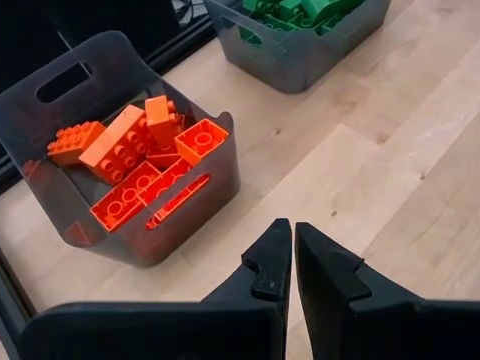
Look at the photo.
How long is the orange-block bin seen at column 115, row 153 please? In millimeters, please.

Estimated 59 mm.

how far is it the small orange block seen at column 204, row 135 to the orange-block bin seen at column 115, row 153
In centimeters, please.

~8.1 cm

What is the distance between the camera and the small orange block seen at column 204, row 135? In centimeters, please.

Roughly 24.8 cm.

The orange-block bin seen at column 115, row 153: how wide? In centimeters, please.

Maybe 3.8 cm.

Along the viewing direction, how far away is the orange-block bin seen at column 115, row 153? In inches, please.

10.6 in.

